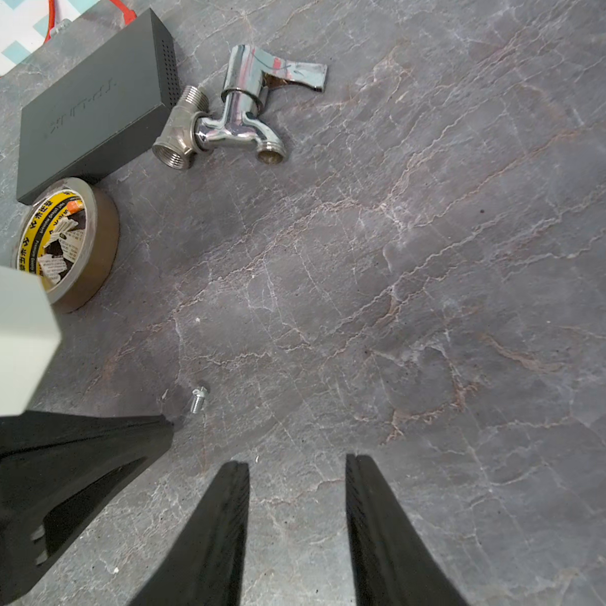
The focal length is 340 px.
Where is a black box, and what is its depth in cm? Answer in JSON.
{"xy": [93, 120], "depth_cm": 27.6}
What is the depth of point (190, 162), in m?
0.256
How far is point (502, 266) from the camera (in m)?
0.159
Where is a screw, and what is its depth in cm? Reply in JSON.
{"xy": [201, 392], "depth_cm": 20.5}
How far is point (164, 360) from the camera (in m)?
0.222
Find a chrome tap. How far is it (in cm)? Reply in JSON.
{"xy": [194, 133], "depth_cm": 23.2}
